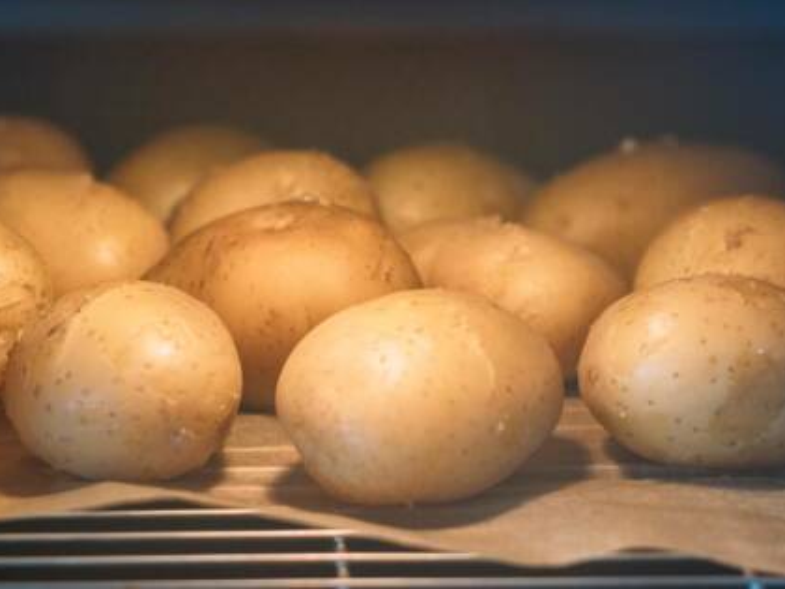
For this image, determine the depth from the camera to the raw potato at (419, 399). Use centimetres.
53.9cm
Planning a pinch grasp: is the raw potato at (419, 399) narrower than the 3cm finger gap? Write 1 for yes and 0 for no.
0
